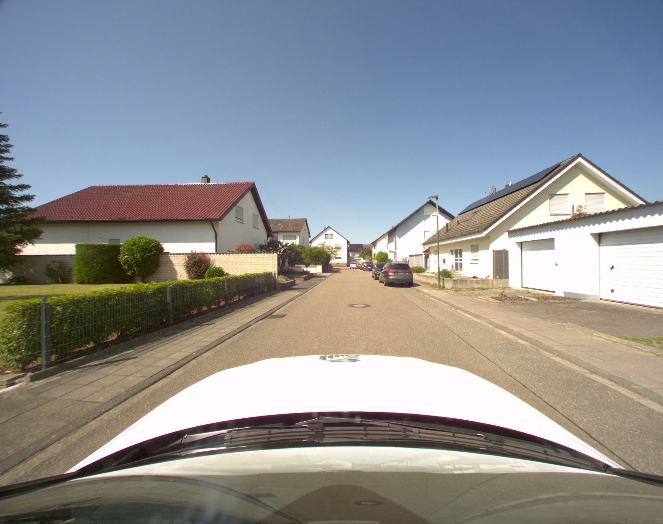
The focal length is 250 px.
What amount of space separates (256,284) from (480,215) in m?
17.4

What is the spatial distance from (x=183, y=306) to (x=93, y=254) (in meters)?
10.4

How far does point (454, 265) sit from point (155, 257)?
21.0m

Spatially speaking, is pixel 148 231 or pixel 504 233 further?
pixel 148 231

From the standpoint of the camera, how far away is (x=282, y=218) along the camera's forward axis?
5200 centimetres

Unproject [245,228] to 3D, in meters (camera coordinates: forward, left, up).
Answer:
(21.09, 7.72, 2.68)

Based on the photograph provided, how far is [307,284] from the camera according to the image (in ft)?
56.3

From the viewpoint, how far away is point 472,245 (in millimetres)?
17748

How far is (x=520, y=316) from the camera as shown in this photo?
21.7 ft

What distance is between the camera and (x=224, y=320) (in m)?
6.63

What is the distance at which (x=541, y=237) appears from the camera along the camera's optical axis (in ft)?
34.8

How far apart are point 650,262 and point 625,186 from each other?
11793 mm

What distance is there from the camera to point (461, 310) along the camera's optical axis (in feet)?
25.8

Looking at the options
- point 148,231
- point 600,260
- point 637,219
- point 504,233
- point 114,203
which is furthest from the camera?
point 114,203

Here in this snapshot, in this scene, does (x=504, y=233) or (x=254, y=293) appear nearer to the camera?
(x=254, y=293)

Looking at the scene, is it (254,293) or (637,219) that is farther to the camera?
(254,293)

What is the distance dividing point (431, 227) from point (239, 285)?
38019 mm

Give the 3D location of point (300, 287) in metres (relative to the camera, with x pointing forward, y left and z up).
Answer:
(14.89, 2.11, -1.63)

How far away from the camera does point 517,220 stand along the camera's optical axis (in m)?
15.2

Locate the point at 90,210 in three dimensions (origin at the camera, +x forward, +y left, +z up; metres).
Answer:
(17.71, 17.51, 3.53)

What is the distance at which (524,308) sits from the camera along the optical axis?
753cm

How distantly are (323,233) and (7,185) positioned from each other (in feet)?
193

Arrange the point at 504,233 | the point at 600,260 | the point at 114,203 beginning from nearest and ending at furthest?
the point at 600,260
the point at 504,233
the point at 114,203
